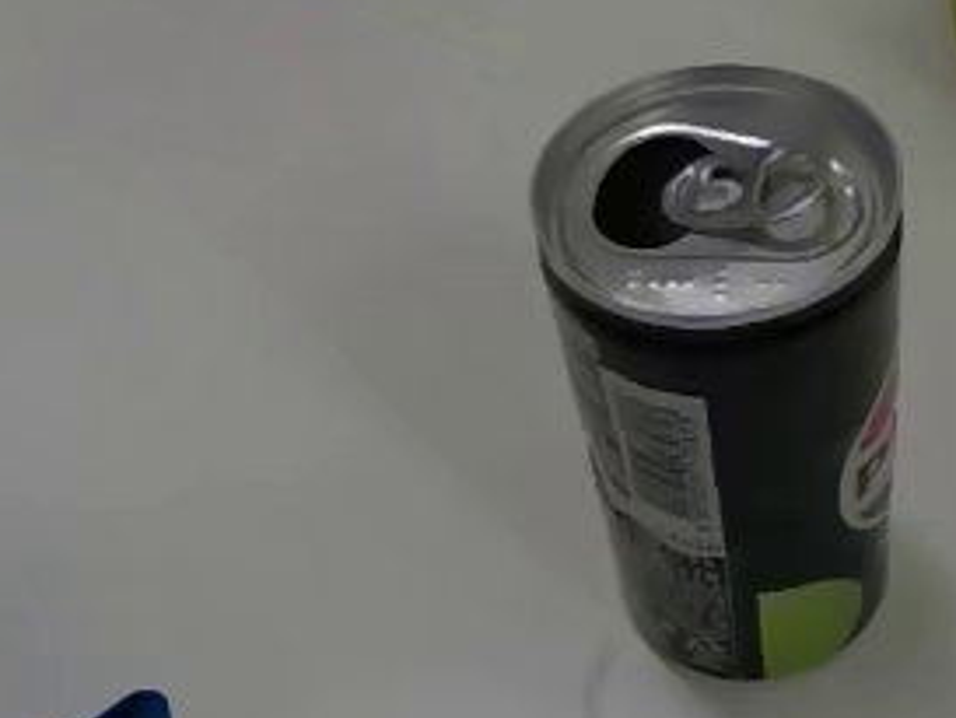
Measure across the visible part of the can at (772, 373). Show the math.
Real span ≈ 4.7 cm
Edge pixels: (572, 373), (894, 373)
Apparent span = 894 - 572 = 322 px
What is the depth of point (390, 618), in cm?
25.9
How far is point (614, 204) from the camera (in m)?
0.193
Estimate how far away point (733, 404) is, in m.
0.188
